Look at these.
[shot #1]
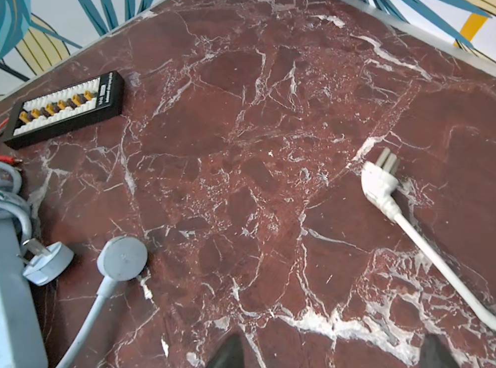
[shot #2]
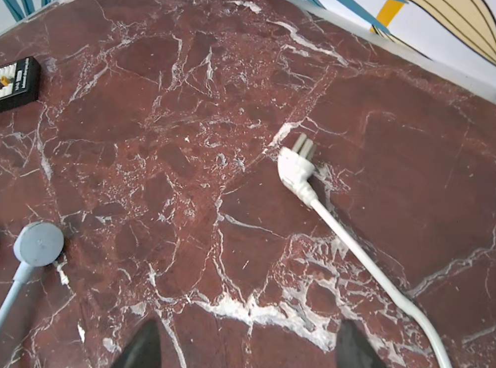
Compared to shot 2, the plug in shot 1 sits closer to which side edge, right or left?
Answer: Right
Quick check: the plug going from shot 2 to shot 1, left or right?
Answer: Right
